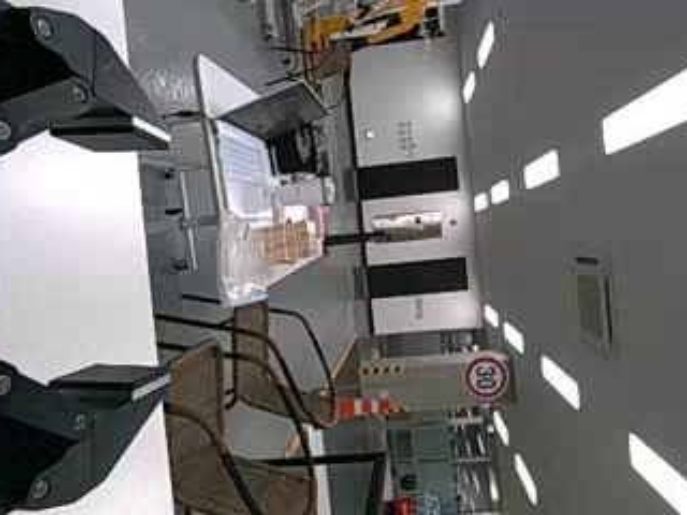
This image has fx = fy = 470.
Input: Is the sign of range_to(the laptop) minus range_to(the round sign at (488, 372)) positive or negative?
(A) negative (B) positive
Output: A
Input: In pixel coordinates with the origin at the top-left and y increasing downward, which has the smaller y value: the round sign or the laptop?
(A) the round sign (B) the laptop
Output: B
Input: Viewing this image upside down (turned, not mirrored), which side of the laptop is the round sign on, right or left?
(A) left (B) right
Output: A
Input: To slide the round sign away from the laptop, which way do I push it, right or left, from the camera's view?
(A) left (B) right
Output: B
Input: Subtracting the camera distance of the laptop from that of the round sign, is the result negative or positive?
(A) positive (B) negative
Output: A
